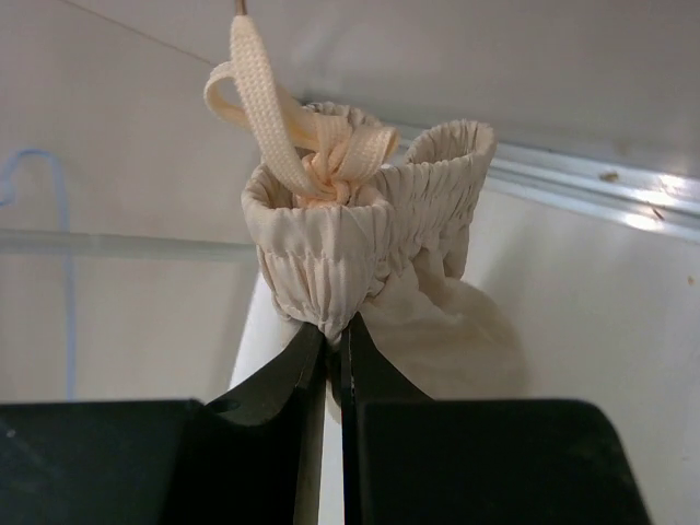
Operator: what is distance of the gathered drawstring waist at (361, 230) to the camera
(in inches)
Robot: roughly 4.4 inches
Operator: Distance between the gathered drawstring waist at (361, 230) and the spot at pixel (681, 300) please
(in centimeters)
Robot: roughly 31.3 centimeters
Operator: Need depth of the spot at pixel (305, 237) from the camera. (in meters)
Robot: roughly 0.110 meters
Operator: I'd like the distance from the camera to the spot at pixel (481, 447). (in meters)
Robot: roughly 0.031 meters
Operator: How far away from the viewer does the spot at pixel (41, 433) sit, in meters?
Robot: roughly 0.032 meters
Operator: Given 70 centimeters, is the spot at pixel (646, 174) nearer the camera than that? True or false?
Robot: true
